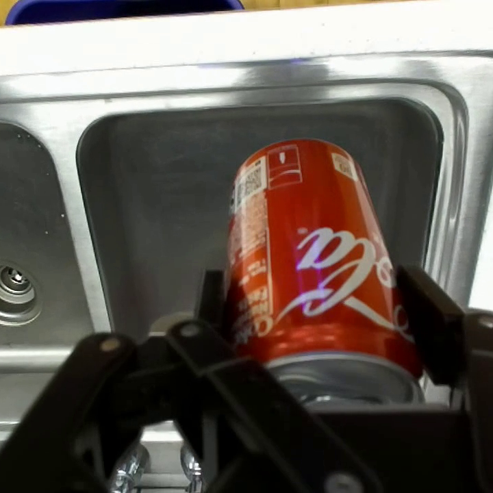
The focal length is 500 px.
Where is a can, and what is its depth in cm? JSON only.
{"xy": [307, 206], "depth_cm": 14.5}
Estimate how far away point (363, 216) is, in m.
0.15
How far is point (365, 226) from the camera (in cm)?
14.4
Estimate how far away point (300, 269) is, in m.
0.13
